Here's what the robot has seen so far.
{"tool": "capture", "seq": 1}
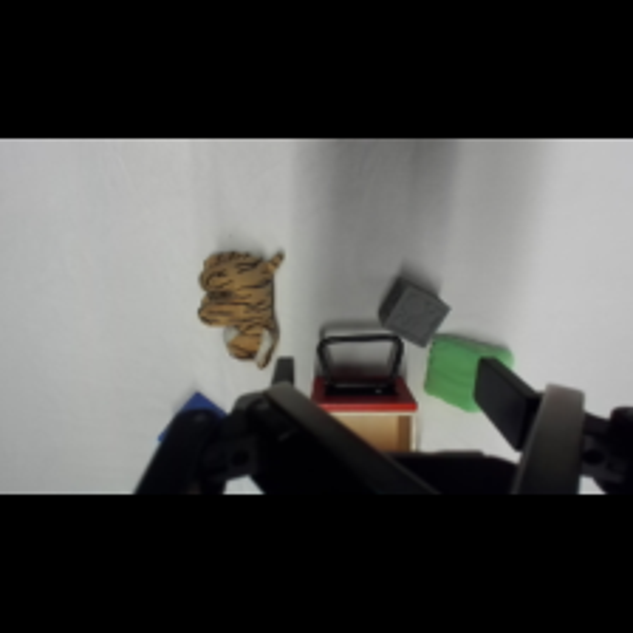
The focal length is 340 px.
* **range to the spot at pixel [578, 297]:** 42.3 centimetres.
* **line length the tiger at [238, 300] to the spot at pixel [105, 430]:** 31.5 centimetres.
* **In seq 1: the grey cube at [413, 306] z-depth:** 38.3 centimetres.
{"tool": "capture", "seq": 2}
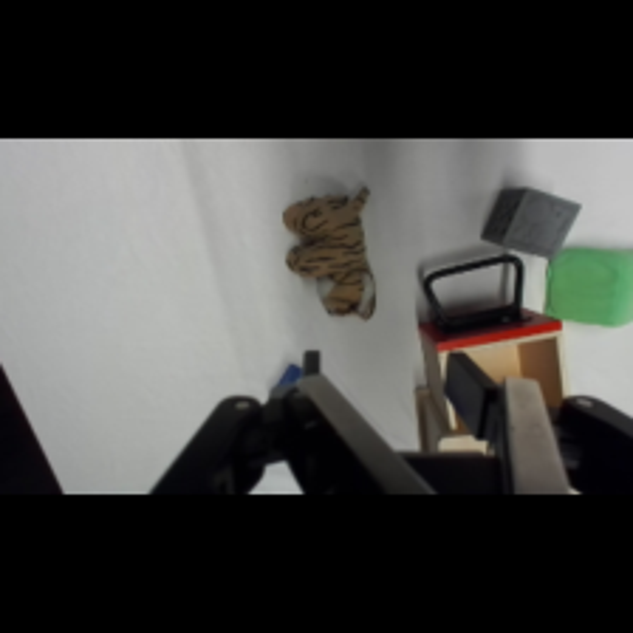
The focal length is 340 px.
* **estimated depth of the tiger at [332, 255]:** 33.6 centimetres.
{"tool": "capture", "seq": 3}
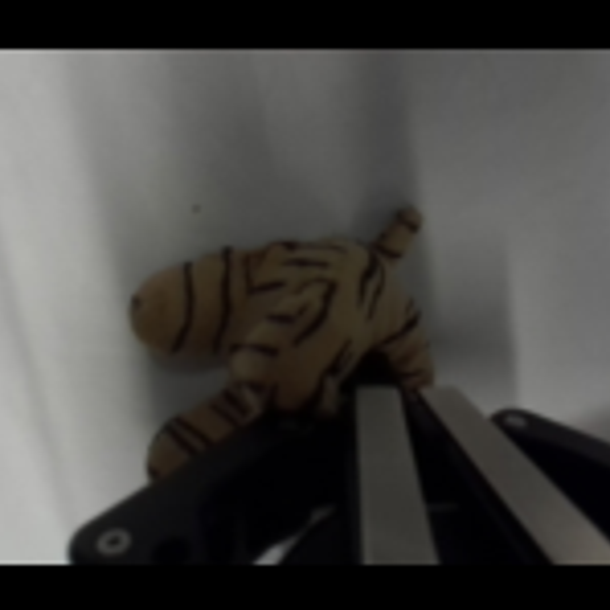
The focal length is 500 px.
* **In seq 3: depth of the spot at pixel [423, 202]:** 17.4 centimetres.
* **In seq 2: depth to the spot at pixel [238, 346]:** 43.6 centimetres.
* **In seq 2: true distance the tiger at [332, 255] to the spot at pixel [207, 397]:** 26.4 centimetres.
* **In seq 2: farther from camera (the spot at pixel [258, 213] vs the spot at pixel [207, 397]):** The spot at pixel [207, 397].
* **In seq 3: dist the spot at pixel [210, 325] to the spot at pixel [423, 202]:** 8.4 centimetres.
